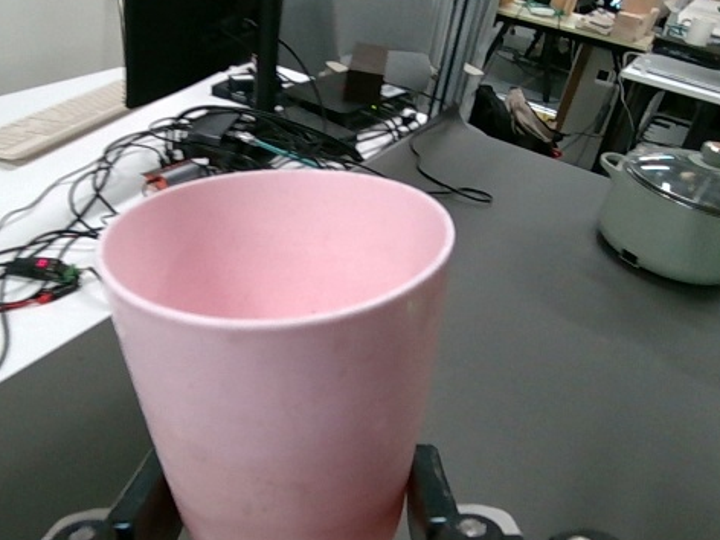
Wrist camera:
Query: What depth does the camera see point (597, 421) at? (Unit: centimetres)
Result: 68.0 centimetres
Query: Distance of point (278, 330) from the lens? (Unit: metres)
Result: 0.086 metres
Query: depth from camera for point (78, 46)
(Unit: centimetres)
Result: 237.3 centimetres
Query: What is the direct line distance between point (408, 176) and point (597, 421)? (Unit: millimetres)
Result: 589 millimetres
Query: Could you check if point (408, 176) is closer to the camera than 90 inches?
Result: yes
